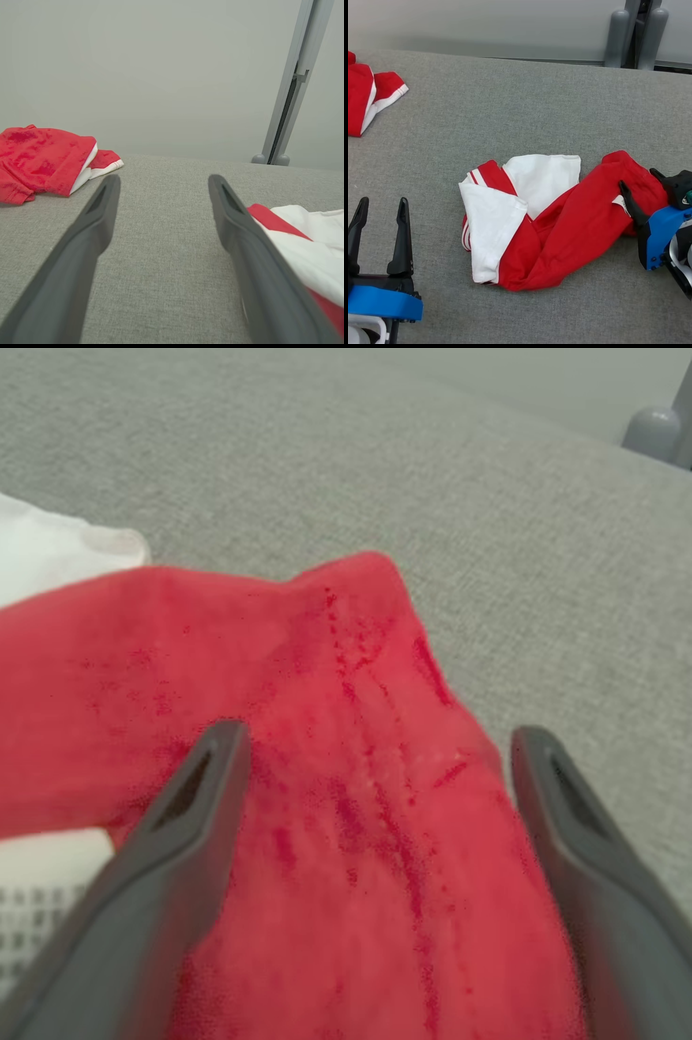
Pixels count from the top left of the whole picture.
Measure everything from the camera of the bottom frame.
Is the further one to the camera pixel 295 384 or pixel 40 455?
pixel 295 384

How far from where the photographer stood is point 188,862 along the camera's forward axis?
82 millimetres

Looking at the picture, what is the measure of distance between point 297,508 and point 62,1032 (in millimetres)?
165

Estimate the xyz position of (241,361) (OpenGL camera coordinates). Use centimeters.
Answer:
(-4.1, 13.1, -27.9)

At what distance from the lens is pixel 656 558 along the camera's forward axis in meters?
0.194

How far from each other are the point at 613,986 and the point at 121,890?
5.5 centimetres

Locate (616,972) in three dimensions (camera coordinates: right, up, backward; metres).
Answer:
(0.029, -0.029, -0.066)

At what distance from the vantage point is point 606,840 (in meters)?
0.080

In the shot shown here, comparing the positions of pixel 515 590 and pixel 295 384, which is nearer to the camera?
pixel 515 590

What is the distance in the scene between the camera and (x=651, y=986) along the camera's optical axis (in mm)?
62

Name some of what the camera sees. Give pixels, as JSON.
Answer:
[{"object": "stitched hem", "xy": [392, 794]}]

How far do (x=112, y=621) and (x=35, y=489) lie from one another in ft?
0.331

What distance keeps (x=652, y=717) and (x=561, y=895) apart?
0.275 ft

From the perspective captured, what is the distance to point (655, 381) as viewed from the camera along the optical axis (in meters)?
0.504

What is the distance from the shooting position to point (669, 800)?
0.436 ft

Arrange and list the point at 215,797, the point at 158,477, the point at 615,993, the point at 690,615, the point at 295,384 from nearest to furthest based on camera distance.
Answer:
the point at 615,993
the point at 215,797
the point at 690,615
the point at 158,477
the point at 295,384

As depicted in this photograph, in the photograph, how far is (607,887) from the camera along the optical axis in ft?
0.239

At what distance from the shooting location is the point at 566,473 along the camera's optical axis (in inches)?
9.02
